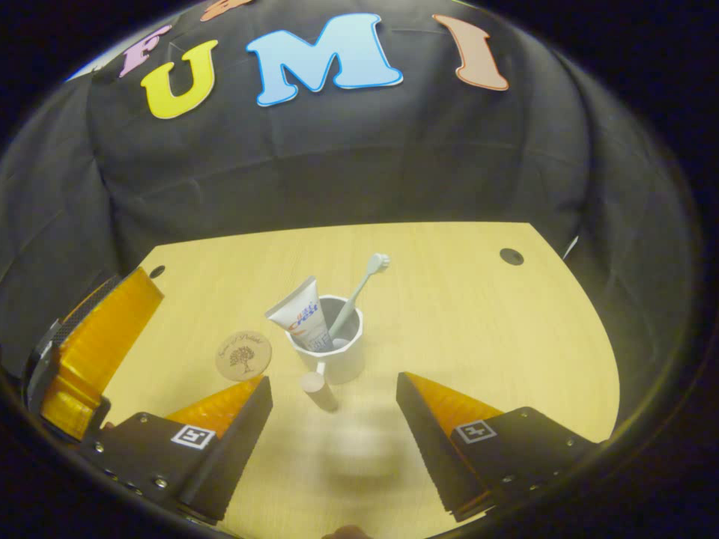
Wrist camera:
[request] how far away is the toothpaste at column 302, row 321 from the handle at column 318, row 389
Answer in cm.
[reply] Approximately 6.3 cm.
[request] Report the depth value at the coaster at column 243, row 355. Answer in cm.
[reply] Approximately 27.5 cm.
[request] Would you say the toothpaste at column 302, row 321 lies more than 7 cm from where the camera is? Write 1 for yes and 0 for no.
[reply] 1
[request] How far does the camera sit from pixel column 153, row 189 (cm)?
[reply] Approximately 52.6 cm.
